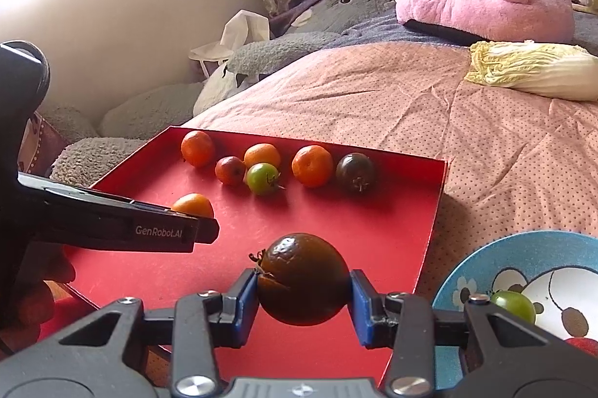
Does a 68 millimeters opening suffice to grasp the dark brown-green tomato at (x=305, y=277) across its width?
yes
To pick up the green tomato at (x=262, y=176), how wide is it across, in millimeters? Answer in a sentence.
I'd estimate 31 millimeters.
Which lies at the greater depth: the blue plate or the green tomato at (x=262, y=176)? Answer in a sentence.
It's the green tomato.
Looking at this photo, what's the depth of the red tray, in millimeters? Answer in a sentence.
I'd estimate 291 millimeters.
